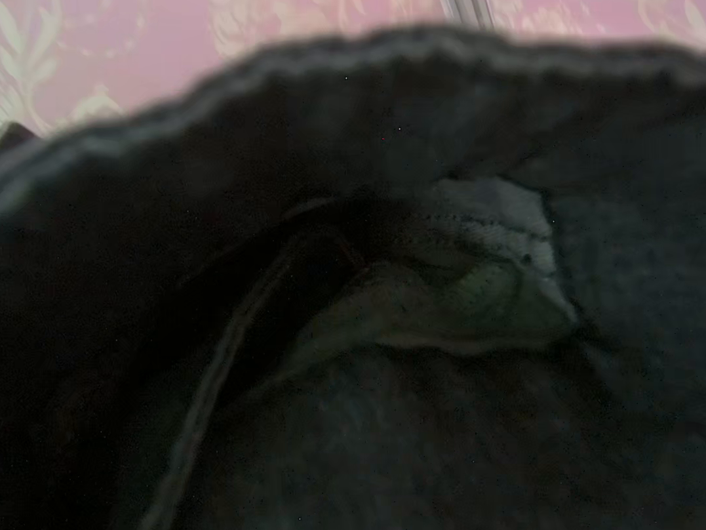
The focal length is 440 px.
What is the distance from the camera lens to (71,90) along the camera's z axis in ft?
1.295

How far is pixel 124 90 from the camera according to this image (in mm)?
415

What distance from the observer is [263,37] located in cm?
45.6

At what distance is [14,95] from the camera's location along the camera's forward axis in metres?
0.376

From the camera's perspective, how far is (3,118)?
1.245ft

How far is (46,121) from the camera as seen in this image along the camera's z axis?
0.395 m

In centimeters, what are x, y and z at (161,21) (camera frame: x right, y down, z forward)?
(-18.2, -21.8, 40.5)

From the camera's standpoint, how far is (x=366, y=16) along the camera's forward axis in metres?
0.503

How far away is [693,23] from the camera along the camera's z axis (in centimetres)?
37.1

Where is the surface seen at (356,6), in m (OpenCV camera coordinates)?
(0.005, -0.282, 0.492)

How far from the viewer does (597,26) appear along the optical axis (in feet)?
1.458
